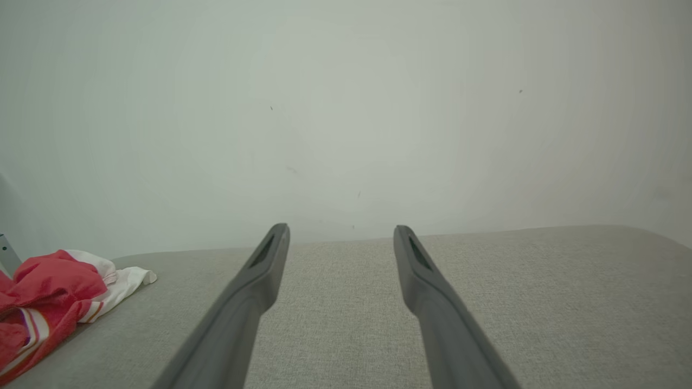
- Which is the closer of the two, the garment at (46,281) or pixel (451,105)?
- The garment at (46,281).
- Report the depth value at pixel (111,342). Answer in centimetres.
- 28.3 cm.
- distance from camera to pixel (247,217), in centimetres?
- 75.0 cm.
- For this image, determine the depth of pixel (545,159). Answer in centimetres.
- 58.5 cm.
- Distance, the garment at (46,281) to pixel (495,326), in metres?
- 0.510 m.
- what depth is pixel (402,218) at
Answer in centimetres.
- 68.4 cm.
